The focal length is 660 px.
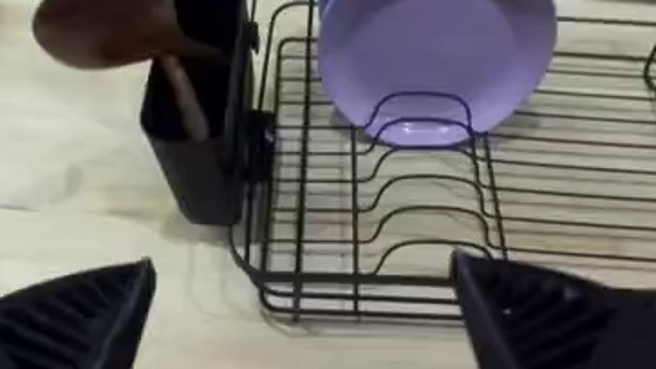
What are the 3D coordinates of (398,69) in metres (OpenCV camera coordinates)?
(0.054, -0.089, 0.521)

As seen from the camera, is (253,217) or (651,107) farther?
(651,107)

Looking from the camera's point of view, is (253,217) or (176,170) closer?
(176,170)

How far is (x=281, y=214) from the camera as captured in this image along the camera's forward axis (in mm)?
501

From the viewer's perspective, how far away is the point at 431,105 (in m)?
0.535

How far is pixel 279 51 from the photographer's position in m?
0.601

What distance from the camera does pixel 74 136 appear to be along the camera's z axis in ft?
1.751

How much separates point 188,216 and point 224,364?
0.104m

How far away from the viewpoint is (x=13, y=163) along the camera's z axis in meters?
0.514

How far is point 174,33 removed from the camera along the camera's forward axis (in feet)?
1.234

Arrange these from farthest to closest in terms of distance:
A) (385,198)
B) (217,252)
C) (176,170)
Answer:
(385,198) > (217,252) > (176,170)

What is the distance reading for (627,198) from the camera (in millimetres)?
536

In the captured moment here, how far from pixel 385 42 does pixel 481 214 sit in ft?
0.495

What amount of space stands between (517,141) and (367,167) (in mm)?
132

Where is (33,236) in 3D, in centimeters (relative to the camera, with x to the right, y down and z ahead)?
(-21.8, 3.8, 47.8)

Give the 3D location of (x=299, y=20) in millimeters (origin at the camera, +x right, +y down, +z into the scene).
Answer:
(-28, -156, 635)

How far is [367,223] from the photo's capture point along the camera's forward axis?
50.4cm

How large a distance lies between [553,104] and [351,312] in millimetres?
279

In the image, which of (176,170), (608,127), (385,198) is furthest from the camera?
(608,127)

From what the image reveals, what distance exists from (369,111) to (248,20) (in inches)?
4.73

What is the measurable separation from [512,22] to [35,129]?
0.386 metres

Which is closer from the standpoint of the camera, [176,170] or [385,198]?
[176,170]

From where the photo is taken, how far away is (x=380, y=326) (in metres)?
0.457
